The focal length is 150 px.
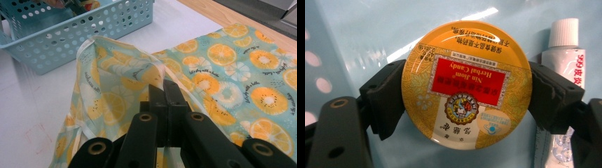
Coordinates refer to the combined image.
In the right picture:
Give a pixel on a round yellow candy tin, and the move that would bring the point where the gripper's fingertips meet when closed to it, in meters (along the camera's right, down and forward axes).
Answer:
(466,84), offset (0.002, 0.005, -0.033)

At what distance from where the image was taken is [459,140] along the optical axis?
0.256ft

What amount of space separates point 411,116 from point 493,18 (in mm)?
81

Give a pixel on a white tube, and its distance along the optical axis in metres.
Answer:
(565, 63), 0.086 metres

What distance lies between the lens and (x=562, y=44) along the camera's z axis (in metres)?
0.087

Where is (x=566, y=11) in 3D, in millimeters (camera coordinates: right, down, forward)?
(77, -50, 103)

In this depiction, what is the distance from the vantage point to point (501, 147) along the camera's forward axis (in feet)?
0.364

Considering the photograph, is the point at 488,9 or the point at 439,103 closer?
the point at 439,103

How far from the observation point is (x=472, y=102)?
76mm

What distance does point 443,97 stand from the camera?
0.250 ft

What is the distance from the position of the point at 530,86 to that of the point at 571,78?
30 mm

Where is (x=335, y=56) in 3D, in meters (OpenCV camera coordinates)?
(-0.075, -0.017, 0.097)

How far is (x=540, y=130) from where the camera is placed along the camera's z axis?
104 mm

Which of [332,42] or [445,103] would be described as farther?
[332,42]

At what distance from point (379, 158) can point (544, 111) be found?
10.8 cm

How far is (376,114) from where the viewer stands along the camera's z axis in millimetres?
65

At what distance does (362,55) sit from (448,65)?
65 mm

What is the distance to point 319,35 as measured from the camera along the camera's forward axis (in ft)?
0.300
